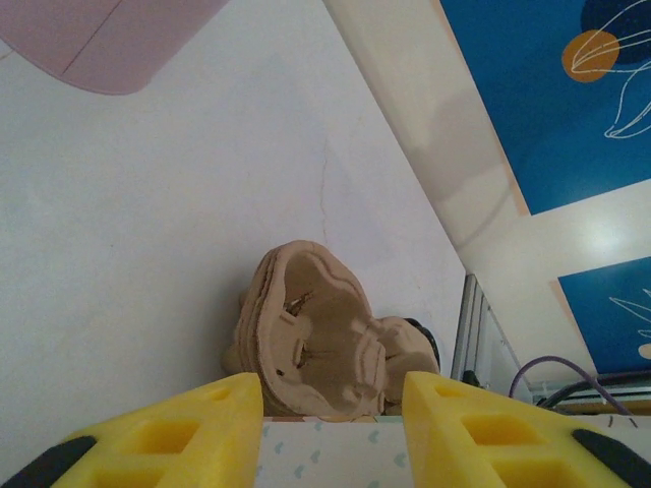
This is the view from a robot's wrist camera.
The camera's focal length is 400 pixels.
Is the surface at [395, 148] at a shallower depth than the surface at [187, 408]? Reply YES or NO.
NO
Is the surface at [196, 41] at a shallower depth than the surface at [466, 258]? Reply YES or NO.
YES
Is the surface at [565, 284] at a shallower depth than the surface at [39, 108]? Reply YES or NO.
NO
The surface at [341, 75] is how far from the camera in mm?
510 millimeters
